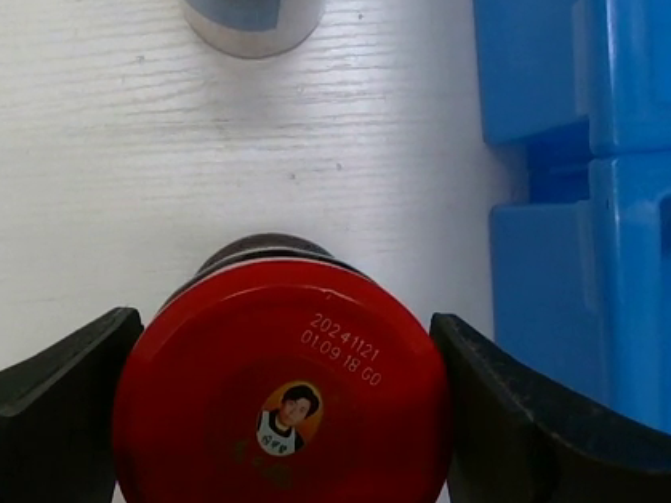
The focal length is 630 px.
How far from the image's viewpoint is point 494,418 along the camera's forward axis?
0.098 m

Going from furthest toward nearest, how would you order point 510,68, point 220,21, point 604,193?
point 510,68, point 220,21, point 604,193

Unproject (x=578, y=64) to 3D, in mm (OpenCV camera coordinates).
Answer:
(61, -47, 161)

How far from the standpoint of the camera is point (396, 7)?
251 millimetres

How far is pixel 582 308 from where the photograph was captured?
7.19 inches

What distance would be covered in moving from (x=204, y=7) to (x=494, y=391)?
0.500ft

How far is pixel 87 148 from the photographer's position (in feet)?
0.782

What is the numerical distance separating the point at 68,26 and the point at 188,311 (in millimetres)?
172

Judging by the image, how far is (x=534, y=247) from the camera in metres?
0.217

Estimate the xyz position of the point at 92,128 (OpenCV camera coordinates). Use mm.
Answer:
(-94, -47, 238)

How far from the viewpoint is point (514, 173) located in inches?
10.33

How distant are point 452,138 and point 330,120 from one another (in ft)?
0.164

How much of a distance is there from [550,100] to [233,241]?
126 mm

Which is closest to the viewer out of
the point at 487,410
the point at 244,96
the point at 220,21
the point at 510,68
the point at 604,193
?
the point at 487,410

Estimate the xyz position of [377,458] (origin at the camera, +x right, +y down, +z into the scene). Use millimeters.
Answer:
(8, 39, 119)

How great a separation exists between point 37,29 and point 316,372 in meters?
0.192

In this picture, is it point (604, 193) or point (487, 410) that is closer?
point (487, 410)

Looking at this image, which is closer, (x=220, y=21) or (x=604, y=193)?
(x=604, y=193)

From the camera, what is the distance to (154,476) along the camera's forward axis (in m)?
0.114

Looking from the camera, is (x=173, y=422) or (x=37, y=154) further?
(x=37, y=154)

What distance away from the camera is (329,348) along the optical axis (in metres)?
0.117

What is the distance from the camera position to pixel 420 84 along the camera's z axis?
0.254 metres
